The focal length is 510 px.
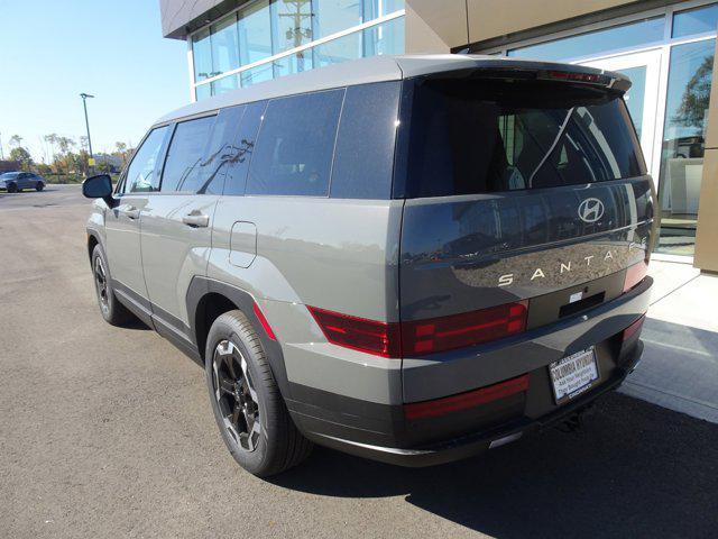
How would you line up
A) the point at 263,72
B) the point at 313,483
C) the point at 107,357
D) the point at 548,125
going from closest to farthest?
the point at 548,125 → the point at 313,483 → the point at 107,357 → the point at 263,72

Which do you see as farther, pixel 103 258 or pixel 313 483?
pixel 103 258

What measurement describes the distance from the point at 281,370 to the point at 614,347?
164cm

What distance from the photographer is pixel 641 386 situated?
3.41 meters

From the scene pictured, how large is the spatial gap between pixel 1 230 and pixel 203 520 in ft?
50.6

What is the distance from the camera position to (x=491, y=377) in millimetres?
1914

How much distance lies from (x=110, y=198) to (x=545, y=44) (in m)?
6.44

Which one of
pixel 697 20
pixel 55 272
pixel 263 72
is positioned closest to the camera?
pixel 697 20

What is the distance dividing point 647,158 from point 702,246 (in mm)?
1427

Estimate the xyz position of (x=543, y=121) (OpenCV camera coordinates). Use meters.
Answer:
(0.77, -0.62, 2.12)

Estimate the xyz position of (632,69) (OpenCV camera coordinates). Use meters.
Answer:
(3.62, -2.65, 6.71)

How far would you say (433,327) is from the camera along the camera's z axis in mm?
1798

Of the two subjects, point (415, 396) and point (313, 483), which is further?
point (313, 483)

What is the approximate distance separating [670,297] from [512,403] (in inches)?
163

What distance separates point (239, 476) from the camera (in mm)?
2621

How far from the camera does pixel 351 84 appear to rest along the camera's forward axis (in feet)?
6.85

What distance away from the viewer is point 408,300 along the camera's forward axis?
1.76 meters

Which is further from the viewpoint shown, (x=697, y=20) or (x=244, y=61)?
(x=244, y=61)

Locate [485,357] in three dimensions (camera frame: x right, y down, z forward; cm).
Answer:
(47, 33, 188)

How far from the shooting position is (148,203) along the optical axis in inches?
142

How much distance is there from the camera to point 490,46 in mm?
8125

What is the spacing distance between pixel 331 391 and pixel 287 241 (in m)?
0.65

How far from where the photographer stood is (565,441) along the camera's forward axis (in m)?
2.84
